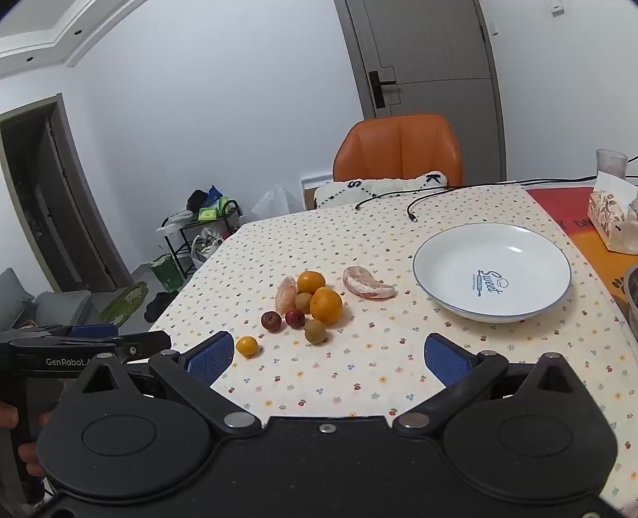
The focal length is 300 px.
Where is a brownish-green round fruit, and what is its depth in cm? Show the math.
Pixel: (313, 330)
Edges: (313, 319), (316, 343)
Size in the image = √((316 - 313)² + (343 - 319)²) = 24 px
Physical size ≈ 2.8 cm
Distance = focal length × physical size / size in the image = 300 × 2.8 / 24 = 35.0 cm
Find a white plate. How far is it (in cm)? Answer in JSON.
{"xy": [488, 272], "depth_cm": 35.6}
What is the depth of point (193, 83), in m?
1.622
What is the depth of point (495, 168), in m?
1.649
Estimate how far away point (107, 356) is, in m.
0.074
